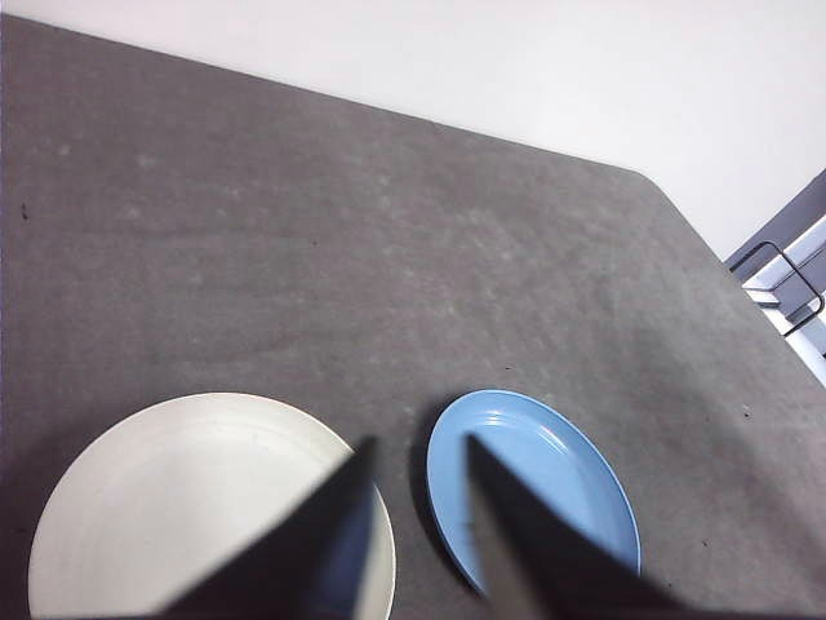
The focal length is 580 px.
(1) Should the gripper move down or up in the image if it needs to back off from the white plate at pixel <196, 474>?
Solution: up
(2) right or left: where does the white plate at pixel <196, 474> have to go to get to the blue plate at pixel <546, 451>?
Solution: right
